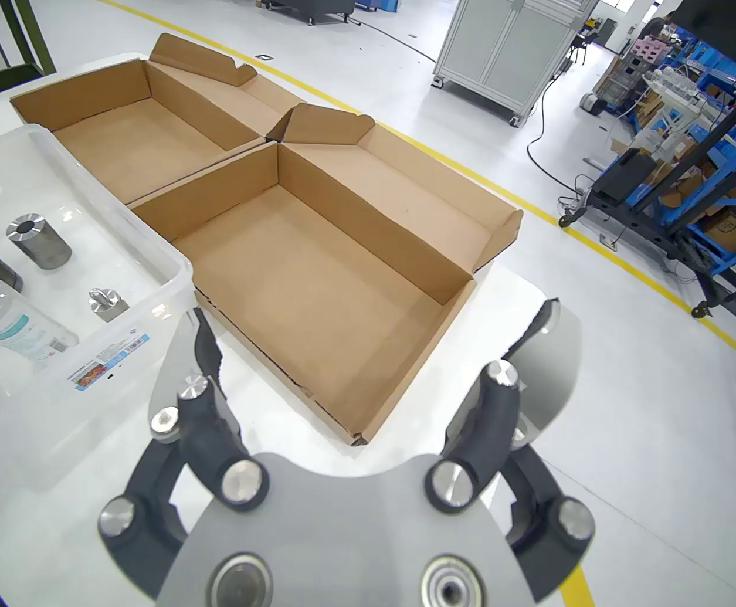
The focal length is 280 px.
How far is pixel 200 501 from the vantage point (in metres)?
0.219

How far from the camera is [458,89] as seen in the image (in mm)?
2424

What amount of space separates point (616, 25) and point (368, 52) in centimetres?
505.1

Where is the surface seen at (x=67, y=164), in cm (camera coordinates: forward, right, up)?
(24.9, -31.0, 14.2)

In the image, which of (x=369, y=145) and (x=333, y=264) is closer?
(x=333, y=264)

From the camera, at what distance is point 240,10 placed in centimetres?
249.4

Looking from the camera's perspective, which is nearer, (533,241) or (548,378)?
(548,378)

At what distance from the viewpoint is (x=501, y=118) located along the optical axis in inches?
90.51

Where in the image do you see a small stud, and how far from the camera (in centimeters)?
(109, 304), 24.1 centimeters

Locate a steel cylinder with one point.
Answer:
(37,241)

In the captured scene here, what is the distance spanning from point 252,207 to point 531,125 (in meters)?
2.951

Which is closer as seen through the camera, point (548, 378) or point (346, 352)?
point (548, 378)

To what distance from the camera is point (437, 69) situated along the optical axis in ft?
7.125

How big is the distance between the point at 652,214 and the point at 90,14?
4.697m

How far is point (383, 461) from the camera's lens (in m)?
0.267

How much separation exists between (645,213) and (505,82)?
1.398m

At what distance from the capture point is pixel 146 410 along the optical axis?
0.801 ft

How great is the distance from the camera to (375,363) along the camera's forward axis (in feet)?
1.033

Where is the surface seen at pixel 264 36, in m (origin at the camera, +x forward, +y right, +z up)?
(2.201, -0.914, 2.352)
